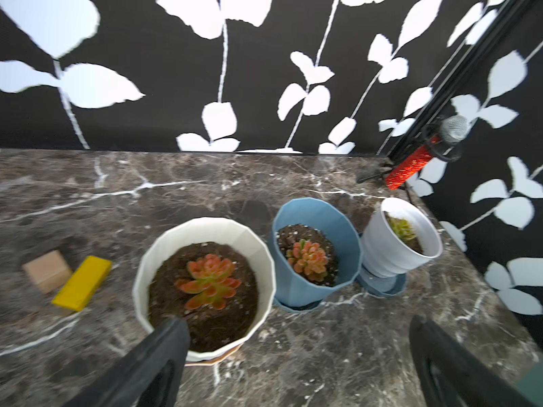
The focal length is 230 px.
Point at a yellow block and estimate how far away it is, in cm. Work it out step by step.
Pixel: (76, 293)
Edge pixels: (72, 275), (94, 292)
Apparent size = √((94 - 72)² + (292 - 275)²) = 28 px
Real size ≈ 3.3 cm
Distance = focal length · real size / apparent size = 230 · 3.3 / 28 = 27.1 cm
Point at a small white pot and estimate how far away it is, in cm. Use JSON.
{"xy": [390, 259], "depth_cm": 41.3}
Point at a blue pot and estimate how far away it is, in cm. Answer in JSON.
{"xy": [311, 212], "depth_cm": 38.0}
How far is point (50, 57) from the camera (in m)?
0.33
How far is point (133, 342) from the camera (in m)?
0.28
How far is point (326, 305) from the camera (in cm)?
40.0
